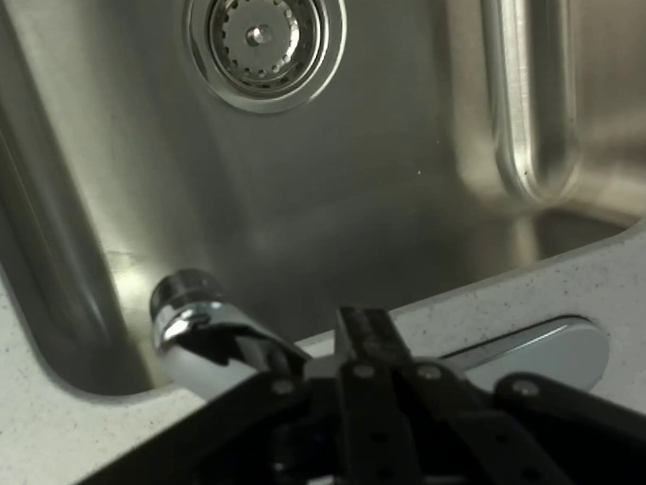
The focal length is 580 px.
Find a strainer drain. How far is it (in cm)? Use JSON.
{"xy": [266, 24], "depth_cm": 42.8}
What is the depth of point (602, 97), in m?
0.40
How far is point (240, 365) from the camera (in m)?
0.14
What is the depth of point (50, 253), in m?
0.39
